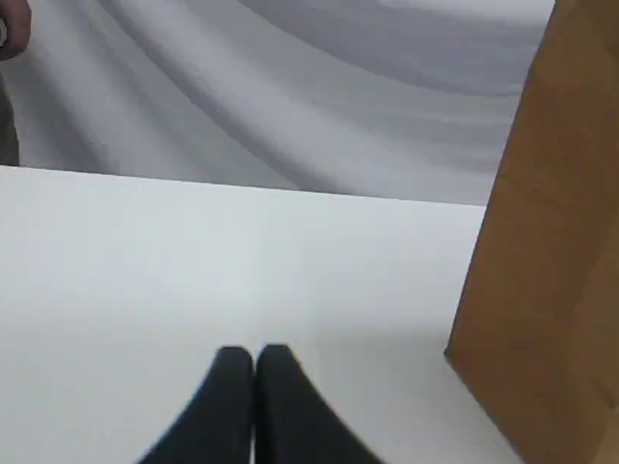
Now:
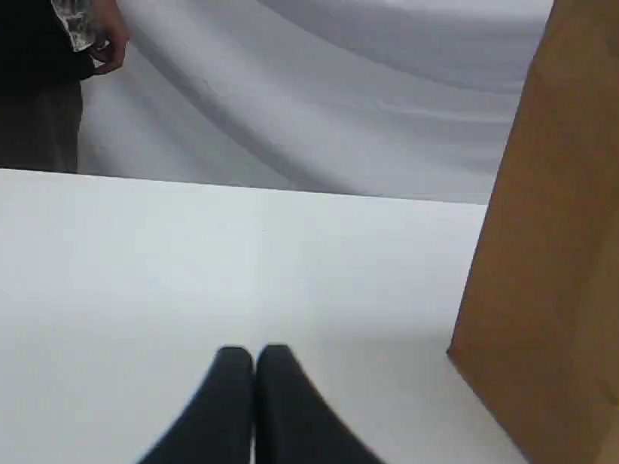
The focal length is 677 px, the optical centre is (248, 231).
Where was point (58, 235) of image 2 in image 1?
[55, 233]
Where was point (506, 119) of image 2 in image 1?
[504, 120]
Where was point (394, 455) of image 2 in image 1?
[390, 456]
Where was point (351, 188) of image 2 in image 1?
[349, 188]
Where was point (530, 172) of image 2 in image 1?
[528, 173]
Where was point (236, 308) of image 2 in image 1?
[233, 307]
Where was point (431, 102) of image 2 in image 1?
[428, 102]
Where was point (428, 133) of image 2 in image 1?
[425, 133]
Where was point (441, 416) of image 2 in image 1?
[438, 417]
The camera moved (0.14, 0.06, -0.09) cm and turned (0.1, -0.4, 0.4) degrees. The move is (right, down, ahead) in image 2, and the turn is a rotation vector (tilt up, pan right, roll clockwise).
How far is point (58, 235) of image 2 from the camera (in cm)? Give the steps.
Same point in image 1: (55, 233)
Lens distortion: small
Without the rotation = (55, 233) rotated by (-0.1, 0.4, -0.4) degrees = (60, 236)
Shift in x = 60 - 58 = 2 px, too small to triangulate
Estimated depth ≈ 58.7 cm
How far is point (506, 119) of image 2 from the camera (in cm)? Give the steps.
Same point in image 1: (504, 120)
Lens distortion: small
Without the rotation = (504, 120) rotated by (-0.1, 0.4, -0.4) degrees = (509, 119)
Shift in x = 509 - 506 = 3 px, too small to triangulate
Estimated depth ≈ 127.8 cm
